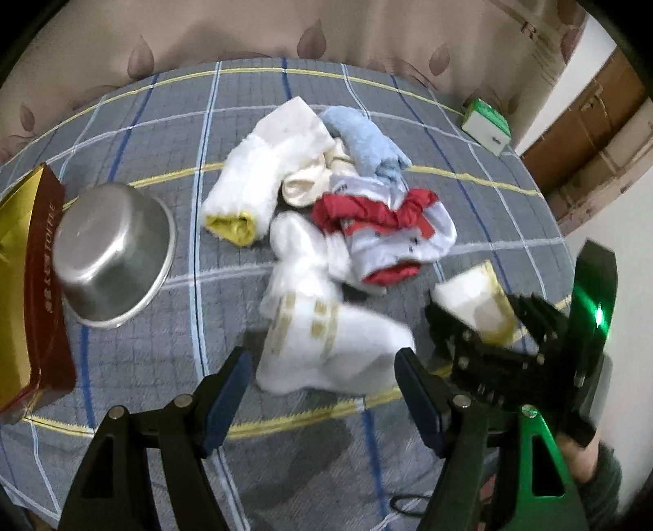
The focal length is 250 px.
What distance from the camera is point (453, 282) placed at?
0.619ft

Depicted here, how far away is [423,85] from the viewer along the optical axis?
0.382 m

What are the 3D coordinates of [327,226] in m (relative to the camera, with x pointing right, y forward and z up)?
(0.003, 0.156, 0.035)

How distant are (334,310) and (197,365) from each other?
99 mm

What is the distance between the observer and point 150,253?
5.80 inches

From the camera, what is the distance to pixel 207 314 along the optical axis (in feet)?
0.512

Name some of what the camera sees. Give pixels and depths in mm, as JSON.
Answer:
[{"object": "steel bowl", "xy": [110, 253], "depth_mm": 118}, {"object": "gold-striped towel", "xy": [327, 347], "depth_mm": 117}]

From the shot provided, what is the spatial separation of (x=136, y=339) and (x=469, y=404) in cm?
19.4

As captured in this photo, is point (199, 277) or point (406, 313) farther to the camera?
point (406, 313)

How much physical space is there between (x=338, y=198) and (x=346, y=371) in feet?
0.333

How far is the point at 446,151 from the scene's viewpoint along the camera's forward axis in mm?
304

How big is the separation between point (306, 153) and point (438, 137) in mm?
275

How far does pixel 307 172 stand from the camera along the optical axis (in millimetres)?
182

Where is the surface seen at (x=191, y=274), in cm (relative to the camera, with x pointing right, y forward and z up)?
(-9.5, 16.4, 0.5)

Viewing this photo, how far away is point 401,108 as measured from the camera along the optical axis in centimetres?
32.0

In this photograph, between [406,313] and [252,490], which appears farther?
[406,313]

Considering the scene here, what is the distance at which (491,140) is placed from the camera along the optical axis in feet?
1.130

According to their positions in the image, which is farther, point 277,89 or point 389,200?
point 277,89
